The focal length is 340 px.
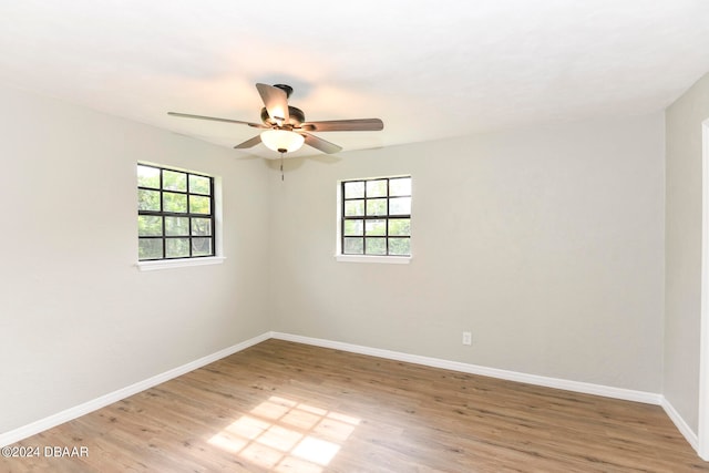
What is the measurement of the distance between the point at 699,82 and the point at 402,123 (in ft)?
6.47

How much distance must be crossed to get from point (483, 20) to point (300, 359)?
349 cm

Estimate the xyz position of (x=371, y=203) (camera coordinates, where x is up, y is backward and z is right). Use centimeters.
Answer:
(40, -403, 21)

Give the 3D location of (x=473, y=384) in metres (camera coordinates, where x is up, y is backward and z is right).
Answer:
(-1.40, -3.17, 1.12)

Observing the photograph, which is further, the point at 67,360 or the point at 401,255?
the point at 401,255

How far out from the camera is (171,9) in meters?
1.48

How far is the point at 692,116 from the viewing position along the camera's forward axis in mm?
2264

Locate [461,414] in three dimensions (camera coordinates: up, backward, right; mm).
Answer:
(-1399, -2645, 838)

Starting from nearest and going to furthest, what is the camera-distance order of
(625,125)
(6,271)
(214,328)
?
1. (6,271)
2. (625,125)
3. (214,328)

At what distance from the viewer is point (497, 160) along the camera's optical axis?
3.30m

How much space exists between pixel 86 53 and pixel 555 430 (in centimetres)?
382

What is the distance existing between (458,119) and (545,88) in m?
0.75

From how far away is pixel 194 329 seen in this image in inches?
140

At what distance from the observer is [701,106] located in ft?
7.05

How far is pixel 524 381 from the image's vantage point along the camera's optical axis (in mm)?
3217

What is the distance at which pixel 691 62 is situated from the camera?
1.94m

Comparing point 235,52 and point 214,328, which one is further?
point 214,328

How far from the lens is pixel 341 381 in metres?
3.25

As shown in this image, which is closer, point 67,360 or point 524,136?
point 67,360

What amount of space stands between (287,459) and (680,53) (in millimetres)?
3272

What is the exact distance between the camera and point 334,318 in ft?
13.7

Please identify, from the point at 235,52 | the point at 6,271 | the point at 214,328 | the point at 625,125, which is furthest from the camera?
the point at 214,328

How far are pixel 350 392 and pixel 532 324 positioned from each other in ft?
5.97
